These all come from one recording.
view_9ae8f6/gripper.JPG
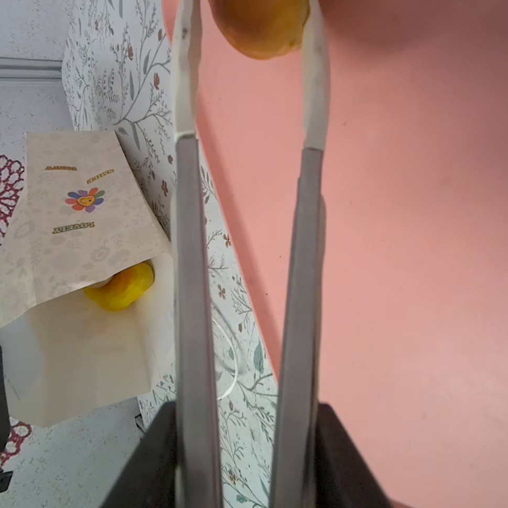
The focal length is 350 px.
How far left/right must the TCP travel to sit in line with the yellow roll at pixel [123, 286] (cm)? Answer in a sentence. In the left-right direction, the yellow roll at pixel [123, 286] is displaced from the claw by 15.3 cm left.
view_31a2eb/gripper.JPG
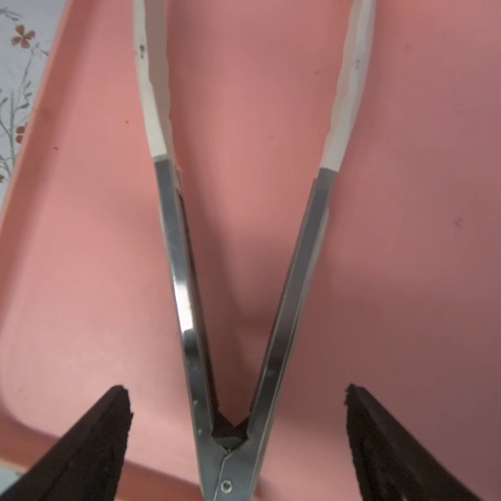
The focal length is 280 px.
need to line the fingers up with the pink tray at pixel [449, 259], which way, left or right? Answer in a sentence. The pink tray at pixel [449, 259] is positioned to the gripper's right.
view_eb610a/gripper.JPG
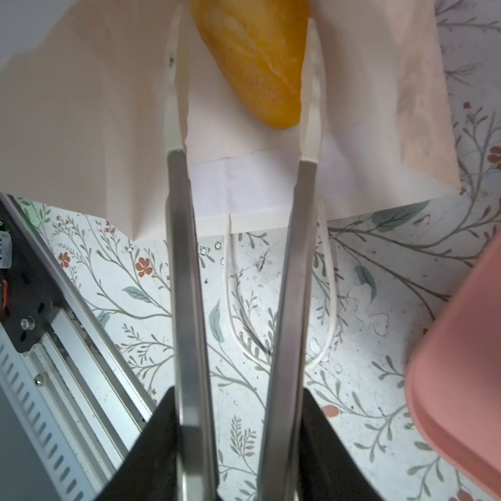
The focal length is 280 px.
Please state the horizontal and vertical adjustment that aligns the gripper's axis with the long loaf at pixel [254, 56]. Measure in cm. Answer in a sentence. Before approaching the long loaf at pixel [254, 56], the arm must first move 0.9 cm right and 10.3 cm up.
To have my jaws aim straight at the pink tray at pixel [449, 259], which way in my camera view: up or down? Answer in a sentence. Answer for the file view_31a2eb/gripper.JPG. To line up on the pink tray at pixel [449, 259], the camera view shows the gripper should go up.
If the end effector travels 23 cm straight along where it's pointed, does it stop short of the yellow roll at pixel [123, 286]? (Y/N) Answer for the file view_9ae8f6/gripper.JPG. Y
